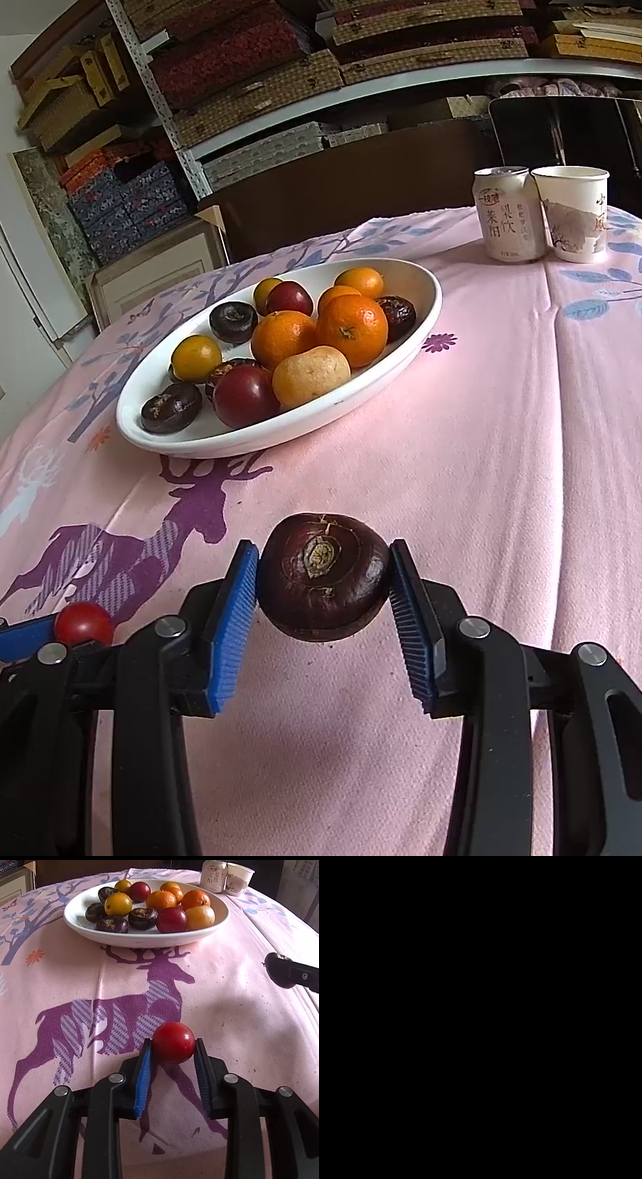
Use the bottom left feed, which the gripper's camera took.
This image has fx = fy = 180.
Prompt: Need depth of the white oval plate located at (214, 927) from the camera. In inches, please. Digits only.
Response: 8

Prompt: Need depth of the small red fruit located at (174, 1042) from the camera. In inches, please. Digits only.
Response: 4

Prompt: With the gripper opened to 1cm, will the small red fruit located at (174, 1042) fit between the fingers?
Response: No.

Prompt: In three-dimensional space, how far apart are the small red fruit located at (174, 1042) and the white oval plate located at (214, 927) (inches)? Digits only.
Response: 6

